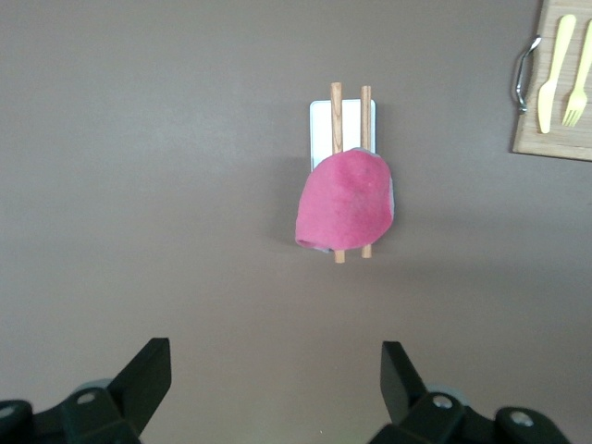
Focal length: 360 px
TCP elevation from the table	468 millimetres
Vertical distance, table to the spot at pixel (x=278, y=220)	0 millimetres
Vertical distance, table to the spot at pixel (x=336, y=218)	127 millimetres
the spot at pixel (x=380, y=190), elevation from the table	105 millimetres
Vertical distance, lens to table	620 millimetres
